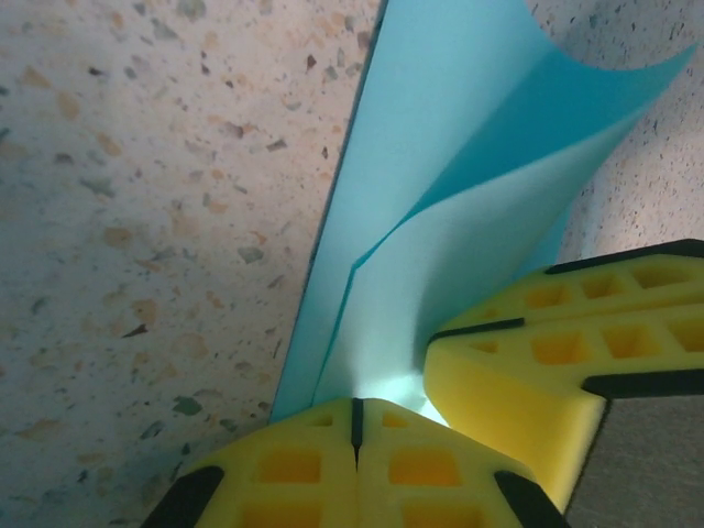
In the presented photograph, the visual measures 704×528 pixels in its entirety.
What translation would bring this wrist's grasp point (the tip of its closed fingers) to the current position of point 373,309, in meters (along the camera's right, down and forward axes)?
(0.003, -0.025, -0.003)

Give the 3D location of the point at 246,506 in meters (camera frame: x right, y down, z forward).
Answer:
(-0.014, 0.032, 0.056)

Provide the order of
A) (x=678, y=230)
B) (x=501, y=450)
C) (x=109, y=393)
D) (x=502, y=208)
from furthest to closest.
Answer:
1. (x=678, y=230)
2. (x=502, y=208)
3. (x=501, y=450)
4. (x=109, y=393)

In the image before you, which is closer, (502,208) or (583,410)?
(583,410)

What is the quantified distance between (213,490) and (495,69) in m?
0.097

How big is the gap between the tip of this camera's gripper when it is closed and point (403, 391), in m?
0.016

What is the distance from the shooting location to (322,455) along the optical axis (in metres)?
0.067

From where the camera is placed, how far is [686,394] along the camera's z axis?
63 mm

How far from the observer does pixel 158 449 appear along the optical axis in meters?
0.068

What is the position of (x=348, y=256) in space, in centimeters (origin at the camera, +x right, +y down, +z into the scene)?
(-0.1, -0.1, 8.2)

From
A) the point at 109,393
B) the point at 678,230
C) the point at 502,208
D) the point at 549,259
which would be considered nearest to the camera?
the point at 109,393

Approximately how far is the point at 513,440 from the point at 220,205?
0.068 meters

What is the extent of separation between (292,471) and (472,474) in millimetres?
29

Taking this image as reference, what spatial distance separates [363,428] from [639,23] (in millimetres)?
150

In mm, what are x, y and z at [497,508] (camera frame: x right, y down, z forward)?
(18, 31, 53)

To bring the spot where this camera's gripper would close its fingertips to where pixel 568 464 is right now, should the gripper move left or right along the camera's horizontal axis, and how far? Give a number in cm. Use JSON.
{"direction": "right", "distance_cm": 3.6}

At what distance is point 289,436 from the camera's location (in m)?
0.072

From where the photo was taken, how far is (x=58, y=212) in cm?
5.1

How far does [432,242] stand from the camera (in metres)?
0.097

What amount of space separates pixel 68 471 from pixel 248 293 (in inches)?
1.38

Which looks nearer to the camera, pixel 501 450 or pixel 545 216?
pixel 501 450

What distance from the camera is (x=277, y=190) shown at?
69mm

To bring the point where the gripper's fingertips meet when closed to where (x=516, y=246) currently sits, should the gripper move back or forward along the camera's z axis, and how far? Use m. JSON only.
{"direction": "forward", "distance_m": 0.024}

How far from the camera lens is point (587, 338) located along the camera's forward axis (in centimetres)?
8.1

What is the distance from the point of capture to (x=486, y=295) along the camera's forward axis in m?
0.114

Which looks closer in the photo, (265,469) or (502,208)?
(265,469)

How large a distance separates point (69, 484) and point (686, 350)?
10.4 centimetres
